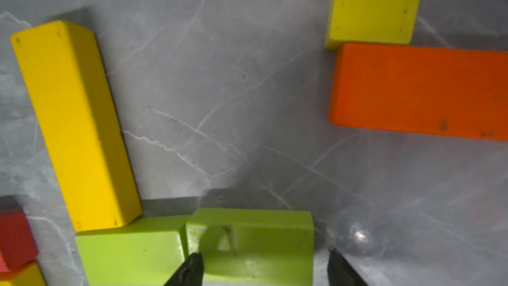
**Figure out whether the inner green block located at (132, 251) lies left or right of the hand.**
left

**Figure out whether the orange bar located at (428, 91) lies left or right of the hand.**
right

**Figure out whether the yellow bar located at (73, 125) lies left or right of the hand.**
left

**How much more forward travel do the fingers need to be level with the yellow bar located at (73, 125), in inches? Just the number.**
1.0

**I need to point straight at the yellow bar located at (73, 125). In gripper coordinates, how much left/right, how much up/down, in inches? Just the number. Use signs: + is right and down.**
[-3.4, -2.2]

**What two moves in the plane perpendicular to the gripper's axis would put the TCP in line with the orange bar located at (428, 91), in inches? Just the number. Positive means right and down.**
[2.5, -2.9]

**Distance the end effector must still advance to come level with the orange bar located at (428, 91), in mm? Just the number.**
14

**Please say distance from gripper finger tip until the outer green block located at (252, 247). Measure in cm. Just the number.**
1.2

